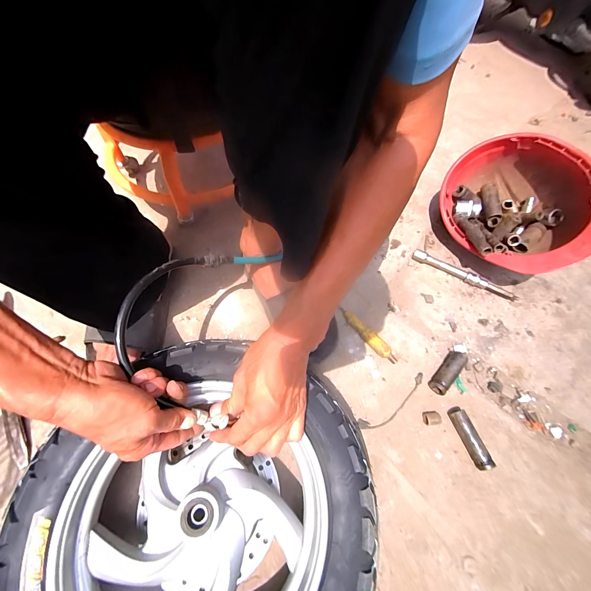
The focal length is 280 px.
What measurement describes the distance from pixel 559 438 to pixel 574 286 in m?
0.32

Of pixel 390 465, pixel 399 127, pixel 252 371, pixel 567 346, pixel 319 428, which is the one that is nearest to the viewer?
pixel 399 127

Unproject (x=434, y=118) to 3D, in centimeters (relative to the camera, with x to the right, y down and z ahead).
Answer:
(12.6, -16.0, 25.4)

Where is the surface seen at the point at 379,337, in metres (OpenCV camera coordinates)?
(0.151, 0.074, 0.502)

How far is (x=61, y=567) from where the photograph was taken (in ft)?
0.87

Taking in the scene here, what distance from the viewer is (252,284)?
1.718 ft

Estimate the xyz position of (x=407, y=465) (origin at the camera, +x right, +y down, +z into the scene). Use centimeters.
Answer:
(16.1, 24.4, 40.2)

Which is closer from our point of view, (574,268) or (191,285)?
(191,285)

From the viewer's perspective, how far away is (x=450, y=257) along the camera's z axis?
1.970ft

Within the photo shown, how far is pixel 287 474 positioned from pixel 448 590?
0.23 m

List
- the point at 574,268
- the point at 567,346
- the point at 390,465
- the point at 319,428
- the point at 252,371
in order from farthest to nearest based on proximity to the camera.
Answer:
the point at 574,268, the point at 567,346, the point at 390,465, the point at 319,428, the point at 252,371

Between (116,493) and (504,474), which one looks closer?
(116,493)

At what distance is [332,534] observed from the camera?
0.976 feet

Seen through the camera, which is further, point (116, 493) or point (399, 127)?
point (116, 493)

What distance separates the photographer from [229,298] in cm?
51.4

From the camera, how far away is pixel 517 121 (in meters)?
0.95

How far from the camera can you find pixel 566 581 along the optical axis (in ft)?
1.14

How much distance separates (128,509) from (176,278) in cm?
34.6

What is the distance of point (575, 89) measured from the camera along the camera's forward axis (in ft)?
3.55

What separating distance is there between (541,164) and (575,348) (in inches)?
14.11

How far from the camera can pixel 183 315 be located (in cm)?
48.9

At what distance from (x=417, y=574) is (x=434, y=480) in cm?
10.6

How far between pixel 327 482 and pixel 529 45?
1.88 m
